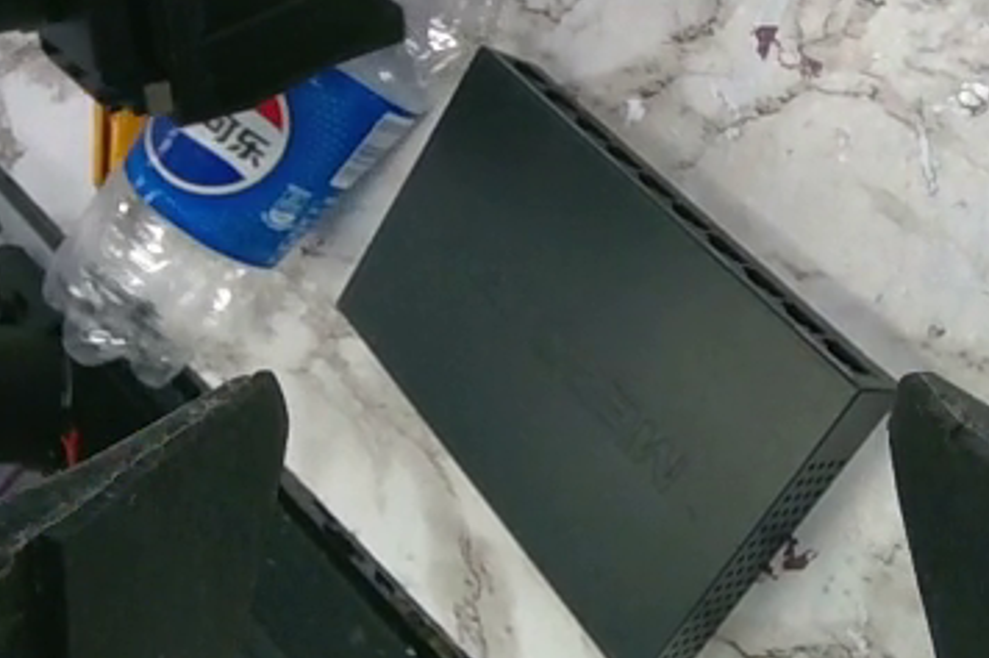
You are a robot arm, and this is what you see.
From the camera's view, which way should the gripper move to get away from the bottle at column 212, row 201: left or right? right
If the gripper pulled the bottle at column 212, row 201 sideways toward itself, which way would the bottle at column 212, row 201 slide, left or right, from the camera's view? right
